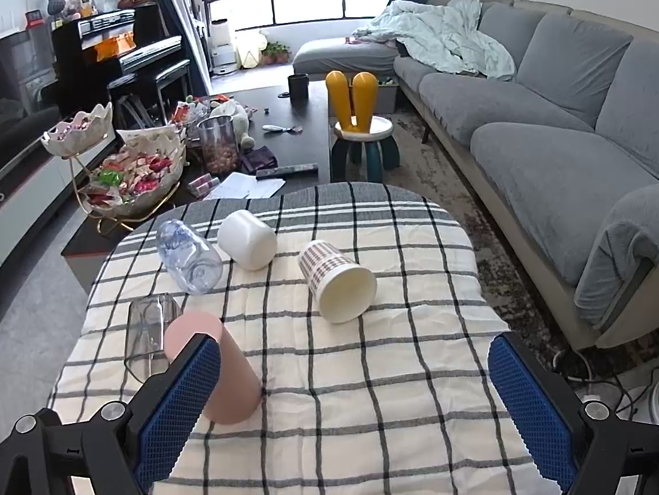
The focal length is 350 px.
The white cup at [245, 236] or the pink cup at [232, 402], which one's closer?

the pink cup

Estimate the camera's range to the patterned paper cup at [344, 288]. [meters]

0.384 m

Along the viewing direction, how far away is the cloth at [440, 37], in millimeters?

2021 mm

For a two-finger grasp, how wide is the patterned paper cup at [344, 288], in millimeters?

59 mm

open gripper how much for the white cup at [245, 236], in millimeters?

87 mm

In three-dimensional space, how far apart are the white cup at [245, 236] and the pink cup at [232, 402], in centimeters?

22.4 cm

